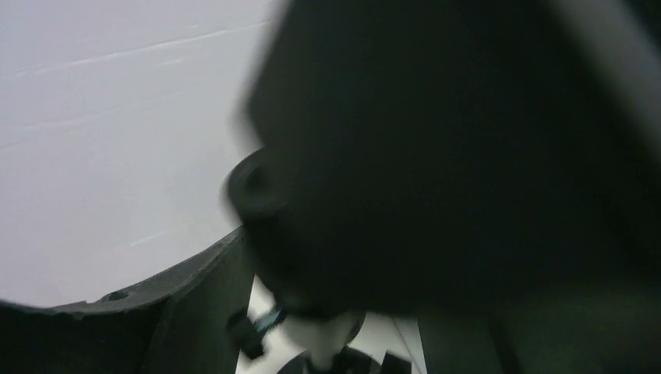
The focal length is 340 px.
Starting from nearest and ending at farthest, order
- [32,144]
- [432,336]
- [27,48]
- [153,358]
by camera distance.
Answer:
[153,358], [432,336], [27,48], [32,144]

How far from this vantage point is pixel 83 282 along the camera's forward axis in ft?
0.932

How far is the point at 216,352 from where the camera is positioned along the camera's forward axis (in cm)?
9.6

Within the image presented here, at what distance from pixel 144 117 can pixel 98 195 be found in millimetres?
72

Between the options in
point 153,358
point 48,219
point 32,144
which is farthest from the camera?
point 48,219

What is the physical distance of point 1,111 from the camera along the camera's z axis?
0.644ft

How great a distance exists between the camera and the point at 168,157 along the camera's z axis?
0.850ft

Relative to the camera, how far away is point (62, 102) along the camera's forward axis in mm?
208

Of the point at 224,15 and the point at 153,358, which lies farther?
the point at 224,15

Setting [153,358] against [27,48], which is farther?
[27,48]

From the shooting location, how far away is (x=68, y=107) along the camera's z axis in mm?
211

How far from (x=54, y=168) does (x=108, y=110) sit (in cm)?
5.5

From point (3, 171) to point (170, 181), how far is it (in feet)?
0.321

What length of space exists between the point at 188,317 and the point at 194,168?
217 millimetres

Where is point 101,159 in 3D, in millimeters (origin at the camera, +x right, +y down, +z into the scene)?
(-166, -21, 237)

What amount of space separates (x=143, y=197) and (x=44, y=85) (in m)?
0.100

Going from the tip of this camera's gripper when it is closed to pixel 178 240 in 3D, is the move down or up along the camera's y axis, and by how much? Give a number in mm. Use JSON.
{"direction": "down", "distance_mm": 29}

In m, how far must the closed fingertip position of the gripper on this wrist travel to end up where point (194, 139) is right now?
0.165

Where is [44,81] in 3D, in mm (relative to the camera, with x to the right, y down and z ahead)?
(-172, -63, 198)

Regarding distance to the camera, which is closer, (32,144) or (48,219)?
(32,144)

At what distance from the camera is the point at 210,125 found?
261 mm

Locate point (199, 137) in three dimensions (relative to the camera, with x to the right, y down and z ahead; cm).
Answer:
(-10.6, -4.0, 26.2)

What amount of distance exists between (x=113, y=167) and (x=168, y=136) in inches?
1.75

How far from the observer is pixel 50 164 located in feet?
0.733

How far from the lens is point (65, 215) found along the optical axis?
0.247m

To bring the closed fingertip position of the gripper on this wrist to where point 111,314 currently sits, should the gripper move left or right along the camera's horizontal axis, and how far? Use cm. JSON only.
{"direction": "left", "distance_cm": 3.4}

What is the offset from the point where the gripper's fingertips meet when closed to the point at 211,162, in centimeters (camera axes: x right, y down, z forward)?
(-10.1, -4.0, 13.0)
